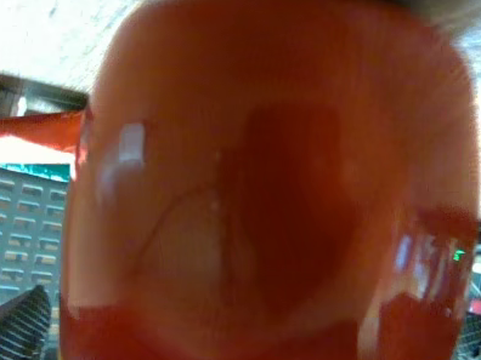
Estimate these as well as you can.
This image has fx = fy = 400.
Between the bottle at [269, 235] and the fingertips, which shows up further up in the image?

The bottle at [269, 235]

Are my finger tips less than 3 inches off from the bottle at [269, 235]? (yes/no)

Yes

